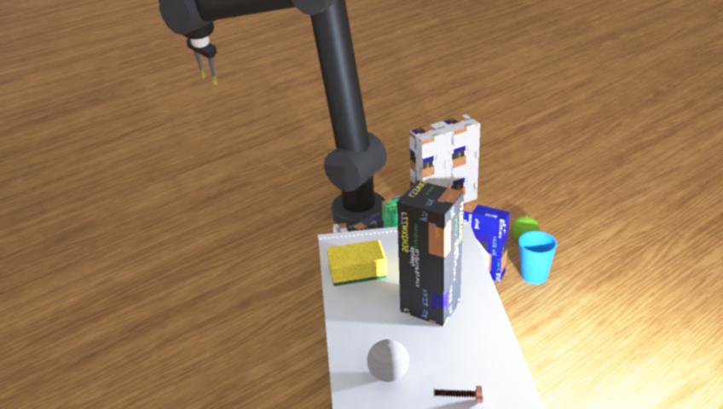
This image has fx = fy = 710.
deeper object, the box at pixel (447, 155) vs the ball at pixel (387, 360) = box
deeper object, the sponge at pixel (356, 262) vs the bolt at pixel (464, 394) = sponge
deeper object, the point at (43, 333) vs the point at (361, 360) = point at (43, 333)
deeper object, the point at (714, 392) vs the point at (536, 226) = point at (536, 226)
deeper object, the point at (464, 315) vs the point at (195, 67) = point at (195, 67)
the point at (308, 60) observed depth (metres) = 2.72
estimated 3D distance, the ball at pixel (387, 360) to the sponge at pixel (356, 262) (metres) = 0.23
